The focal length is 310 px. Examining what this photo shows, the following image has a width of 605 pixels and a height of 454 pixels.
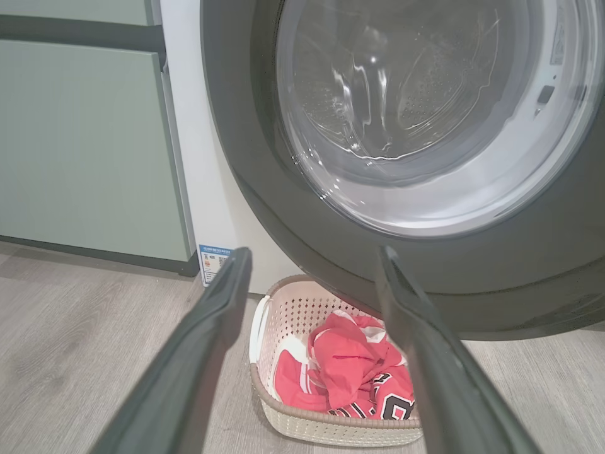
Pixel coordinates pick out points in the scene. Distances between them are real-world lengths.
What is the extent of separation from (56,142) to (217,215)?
0.923ft

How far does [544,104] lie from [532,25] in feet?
0.335

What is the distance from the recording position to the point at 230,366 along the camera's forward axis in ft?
1.846

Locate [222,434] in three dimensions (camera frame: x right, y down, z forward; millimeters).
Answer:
(-125, 325, 472)

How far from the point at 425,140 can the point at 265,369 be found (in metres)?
0.428

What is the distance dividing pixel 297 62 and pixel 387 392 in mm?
469

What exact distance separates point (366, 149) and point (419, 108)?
3.73 inches

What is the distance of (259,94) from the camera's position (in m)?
0.404

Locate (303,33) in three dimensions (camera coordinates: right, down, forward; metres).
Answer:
(0.002, -0.243, 0.394)

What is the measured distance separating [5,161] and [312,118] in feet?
1.795

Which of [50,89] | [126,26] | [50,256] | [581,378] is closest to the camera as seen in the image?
[126,26]

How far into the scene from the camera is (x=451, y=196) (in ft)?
1.600

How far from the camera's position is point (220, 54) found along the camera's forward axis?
1.225 ft

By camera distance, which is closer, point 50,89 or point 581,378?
point 50,89

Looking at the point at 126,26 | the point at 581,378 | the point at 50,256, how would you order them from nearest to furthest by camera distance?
1. the point at 126,26
2. the point at 581,378
3. the point at 50,256

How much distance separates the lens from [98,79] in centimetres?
45.3

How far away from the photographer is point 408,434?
412mm

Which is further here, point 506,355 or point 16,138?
point 506,355

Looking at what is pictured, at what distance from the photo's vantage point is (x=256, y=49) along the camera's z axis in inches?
14.94

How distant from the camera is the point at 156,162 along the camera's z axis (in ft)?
1.703

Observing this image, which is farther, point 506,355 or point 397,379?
point 506,355

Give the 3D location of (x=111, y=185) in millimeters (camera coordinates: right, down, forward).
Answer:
(-333, -73, 557)

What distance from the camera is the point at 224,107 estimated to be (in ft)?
1.338
